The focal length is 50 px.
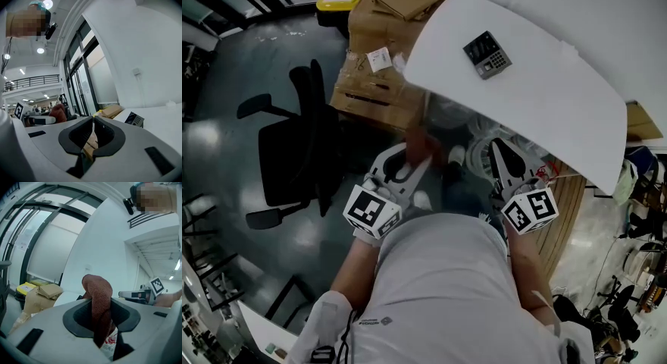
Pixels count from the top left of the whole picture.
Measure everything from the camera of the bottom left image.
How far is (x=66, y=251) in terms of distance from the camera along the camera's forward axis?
1.102 m

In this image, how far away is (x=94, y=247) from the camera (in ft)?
3.259

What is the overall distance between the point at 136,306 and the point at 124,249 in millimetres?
1755

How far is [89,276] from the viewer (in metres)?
0.111

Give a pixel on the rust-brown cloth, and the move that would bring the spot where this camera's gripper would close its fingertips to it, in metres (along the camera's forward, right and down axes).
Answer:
(98,290), offset (-0.015, -0.014, -0.020)

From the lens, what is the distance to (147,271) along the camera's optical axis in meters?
2.509

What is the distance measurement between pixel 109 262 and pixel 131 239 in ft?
3.303

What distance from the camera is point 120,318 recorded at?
0.063 metres

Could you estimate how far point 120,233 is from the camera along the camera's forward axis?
4.097 ft

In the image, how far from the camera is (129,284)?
1.487 meters

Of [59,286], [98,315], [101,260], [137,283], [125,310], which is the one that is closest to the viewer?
[125,310]

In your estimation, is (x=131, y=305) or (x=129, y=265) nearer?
(x=131, y=305)

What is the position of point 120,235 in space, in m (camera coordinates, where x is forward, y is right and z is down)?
(1.241, 0.835, -1.143)

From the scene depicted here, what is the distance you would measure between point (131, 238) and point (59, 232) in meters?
1.875

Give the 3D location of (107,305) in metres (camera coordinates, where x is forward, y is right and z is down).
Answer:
(0.083, 0.028, 0.057)

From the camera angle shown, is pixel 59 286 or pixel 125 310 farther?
pixel 59 286

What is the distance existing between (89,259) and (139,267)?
273.9 cm

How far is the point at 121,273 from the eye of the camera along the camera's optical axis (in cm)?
129.2
